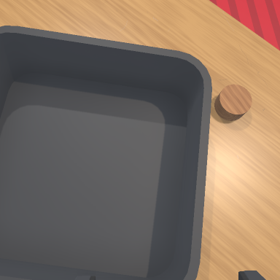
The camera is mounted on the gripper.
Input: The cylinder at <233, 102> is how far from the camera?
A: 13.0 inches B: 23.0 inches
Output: A
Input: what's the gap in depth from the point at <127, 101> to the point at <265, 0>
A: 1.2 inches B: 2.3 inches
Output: B
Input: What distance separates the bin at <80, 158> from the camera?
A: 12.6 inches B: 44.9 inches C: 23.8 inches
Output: A
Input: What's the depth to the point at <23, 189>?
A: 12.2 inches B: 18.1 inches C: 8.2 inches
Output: A
